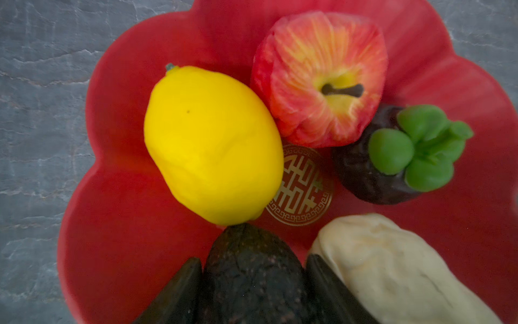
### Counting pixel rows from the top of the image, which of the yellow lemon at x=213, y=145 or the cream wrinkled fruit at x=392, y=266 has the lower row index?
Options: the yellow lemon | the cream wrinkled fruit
the yellow lemon

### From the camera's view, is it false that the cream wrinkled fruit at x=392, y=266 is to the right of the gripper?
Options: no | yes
no

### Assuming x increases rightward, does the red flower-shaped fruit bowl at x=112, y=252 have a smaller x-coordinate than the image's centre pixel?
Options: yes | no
yes

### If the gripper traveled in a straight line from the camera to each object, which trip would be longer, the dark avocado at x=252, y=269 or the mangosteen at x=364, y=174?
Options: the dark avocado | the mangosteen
the mangosteen

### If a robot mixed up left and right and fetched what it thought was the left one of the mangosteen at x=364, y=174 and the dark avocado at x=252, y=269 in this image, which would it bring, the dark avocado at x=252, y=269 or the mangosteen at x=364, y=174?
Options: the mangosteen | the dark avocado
the mangosteen

